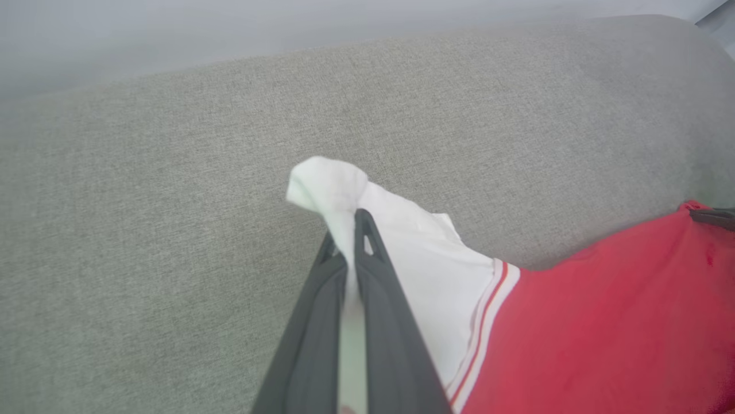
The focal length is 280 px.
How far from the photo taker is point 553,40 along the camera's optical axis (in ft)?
1.011

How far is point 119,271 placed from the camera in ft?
0.536

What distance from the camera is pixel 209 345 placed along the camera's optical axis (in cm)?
15.8

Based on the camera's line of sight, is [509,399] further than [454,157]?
No

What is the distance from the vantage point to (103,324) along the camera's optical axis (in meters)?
0.153

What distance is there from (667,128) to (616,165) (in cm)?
10.5

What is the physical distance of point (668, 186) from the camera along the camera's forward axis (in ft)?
0.831

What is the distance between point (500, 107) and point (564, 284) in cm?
15.4

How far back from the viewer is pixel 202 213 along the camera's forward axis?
18.2cm

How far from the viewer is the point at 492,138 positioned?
23.7cm

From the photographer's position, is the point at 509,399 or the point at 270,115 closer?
the point at 509,399

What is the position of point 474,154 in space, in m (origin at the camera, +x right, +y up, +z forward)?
(0.087, 0.035, 0.227)

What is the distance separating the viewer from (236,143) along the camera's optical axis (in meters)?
0.204

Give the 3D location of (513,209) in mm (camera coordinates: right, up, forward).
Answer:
(112, -9, 215)

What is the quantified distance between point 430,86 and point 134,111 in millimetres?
238

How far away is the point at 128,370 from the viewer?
148 mm

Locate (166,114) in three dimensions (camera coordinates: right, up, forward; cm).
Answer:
(-14.9, 6.1, 20.7)

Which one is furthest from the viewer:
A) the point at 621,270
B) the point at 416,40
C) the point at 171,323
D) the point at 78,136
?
the point at 416,40

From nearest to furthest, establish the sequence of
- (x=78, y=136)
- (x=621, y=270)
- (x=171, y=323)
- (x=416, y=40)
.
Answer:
(x=171, y=323)
(x=78, y=136)
(x=621, y=270)
(x=416, y=40)

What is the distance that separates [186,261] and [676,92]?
51.8 cm

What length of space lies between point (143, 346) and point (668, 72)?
57.4 cm

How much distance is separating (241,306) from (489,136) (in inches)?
8.80

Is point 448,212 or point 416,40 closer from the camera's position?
point 448,212
